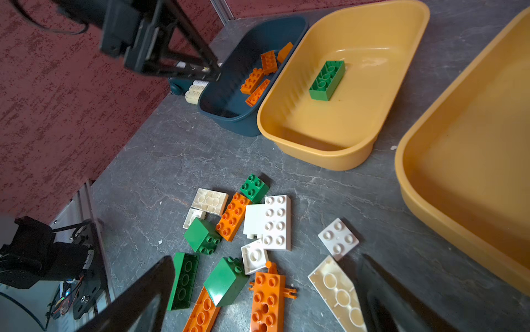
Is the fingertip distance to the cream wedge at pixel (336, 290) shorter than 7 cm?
No.

